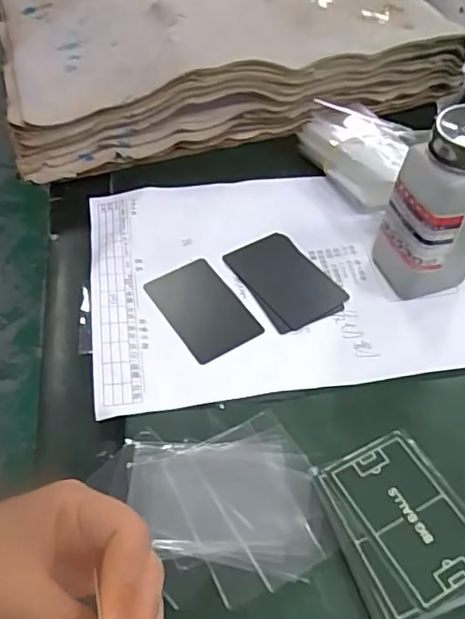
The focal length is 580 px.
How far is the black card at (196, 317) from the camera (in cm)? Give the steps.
Edges: (173, 270), (233, 350)
Real size ≈ 7.3 cm
Size in the image = sqrt((233 - 173)^2 + (350 - 270)^2) = 100 px
Depth = focal length * real size / size in the image = 580 * 7.3 / 100 = 42.3 cm
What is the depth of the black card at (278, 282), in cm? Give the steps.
Edges: (252, 242), (316, 321)
Real size ≈ 7.6 cm
Size in the image = sqrt((316 - 252)^2 + (321 - 242)^2) = 102 px
Depth = focal length * real size / size in the image = 580 * 7.6 / 102 = 43.2 cm
